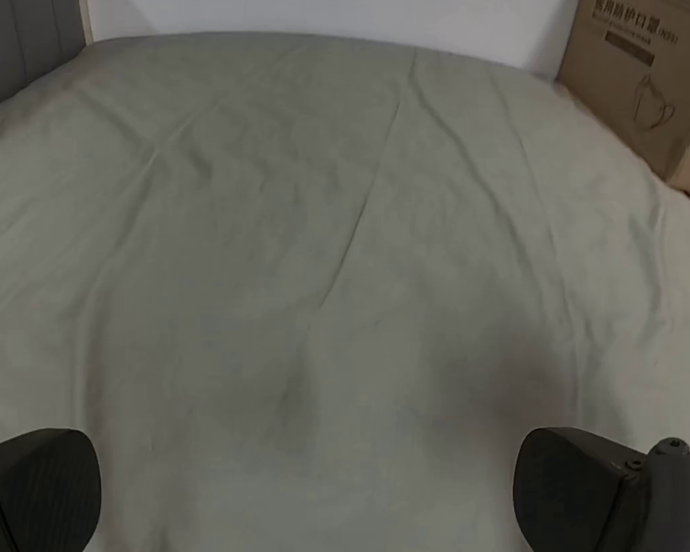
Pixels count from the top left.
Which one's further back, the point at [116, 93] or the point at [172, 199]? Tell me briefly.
The point at [116, 93], I'd say.
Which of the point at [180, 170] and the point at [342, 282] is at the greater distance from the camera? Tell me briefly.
The point at [180, 170], by depth.
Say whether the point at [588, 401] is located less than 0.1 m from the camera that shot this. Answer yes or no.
no
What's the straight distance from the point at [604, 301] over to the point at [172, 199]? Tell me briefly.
Roughly 0.463 m in a straight line.
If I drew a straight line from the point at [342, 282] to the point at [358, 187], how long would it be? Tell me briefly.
Straight line: 0.140 m.
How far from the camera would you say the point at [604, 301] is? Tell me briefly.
Depth: 0.339 m.
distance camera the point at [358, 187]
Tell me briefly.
0.408 m or so.
